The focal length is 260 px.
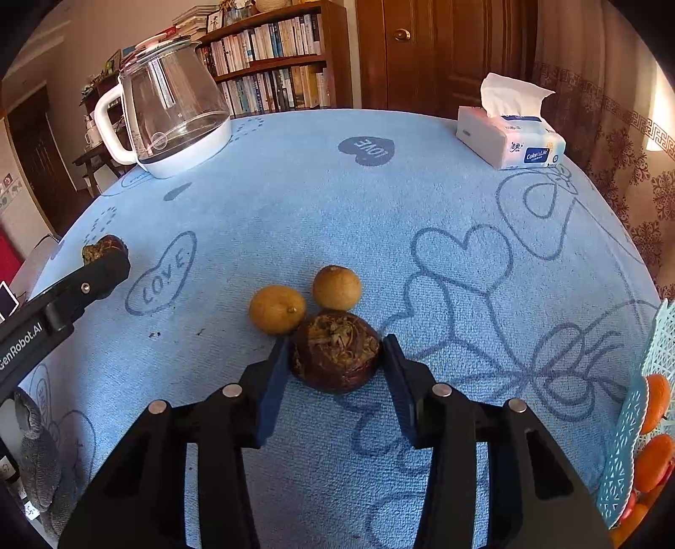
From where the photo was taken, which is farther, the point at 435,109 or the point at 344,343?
the point at 435,109

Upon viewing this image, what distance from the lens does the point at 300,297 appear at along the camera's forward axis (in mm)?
131

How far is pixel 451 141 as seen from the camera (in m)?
0.264

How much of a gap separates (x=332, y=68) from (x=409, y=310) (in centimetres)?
110.1

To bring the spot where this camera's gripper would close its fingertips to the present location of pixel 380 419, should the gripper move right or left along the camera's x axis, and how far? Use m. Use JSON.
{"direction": "right", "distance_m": 0.020}

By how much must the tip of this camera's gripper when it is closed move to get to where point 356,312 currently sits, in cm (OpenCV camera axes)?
(1.1, -1.7, 0.9)

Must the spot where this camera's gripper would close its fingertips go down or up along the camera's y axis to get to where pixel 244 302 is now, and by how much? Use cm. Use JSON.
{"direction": "up", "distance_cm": 2.1}

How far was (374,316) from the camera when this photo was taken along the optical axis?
0.445ft

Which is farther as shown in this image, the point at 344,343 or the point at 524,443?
the point at 344,343

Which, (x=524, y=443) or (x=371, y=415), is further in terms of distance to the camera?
(x=371, y=415)

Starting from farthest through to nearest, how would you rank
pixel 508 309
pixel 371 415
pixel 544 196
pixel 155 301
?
pixel 544 196
pixel 155 301
pixel 508 309
pixel 371 415

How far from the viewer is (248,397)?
76mm

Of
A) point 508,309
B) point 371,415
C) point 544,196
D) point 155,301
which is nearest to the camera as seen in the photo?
point 371,415

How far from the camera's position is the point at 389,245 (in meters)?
0.164

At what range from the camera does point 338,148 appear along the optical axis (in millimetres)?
259

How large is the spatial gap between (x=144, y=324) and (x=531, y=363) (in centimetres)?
24.3

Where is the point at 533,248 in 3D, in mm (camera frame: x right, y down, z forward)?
(148, -21, 152)

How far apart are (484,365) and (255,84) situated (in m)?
1.391

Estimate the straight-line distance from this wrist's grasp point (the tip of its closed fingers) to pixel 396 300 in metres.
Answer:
0.042

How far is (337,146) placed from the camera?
0.866ft

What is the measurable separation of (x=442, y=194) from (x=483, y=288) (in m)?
0.093

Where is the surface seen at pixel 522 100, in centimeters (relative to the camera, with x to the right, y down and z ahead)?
(22.7, -21.3, 19.6)

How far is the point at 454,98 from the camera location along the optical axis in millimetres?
888

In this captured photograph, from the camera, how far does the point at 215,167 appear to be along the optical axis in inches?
10.40

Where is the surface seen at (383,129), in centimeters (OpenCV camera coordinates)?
(6.1, -18.7, 28.9)

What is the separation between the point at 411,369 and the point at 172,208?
0.838 ft

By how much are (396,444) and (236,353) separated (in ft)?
0.307
